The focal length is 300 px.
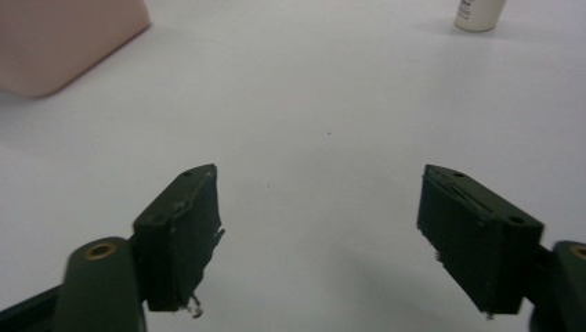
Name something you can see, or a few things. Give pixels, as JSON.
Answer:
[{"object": "bottle", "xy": [478, 11]}]

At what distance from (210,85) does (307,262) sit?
0.520ft

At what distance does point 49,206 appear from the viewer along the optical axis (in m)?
0.173

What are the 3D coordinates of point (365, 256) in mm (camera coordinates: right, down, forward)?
(33, 41, 134)

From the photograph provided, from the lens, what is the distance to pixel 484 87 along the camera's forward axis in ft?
0.639

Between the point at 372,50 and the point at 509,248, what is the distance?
8.03 inches

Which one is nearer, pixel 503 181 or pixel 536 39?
pixel 503 181

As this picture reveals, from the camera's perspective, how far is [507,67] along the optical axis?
0.674 ft

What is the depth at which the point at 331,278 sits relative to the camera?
0.130 m

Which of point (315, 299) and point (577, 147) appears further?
point (577, 147)

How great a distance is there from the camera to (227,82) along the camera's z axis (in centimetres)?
23.1

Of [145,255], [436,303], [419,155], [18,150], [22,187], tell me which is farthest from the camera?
[18,150]

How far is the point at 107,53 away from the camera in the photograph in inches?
10.89

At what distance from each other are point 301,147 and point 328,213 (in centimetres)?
4.8

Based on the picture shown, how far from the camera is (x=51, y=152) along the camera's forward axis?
20.3cm

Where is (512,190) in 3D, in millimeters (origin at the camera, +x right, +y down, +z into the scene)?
(108, 12, 146)

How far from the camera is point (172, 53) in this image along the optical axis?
0.885ft

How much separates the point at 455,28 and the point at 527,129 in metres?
0.118
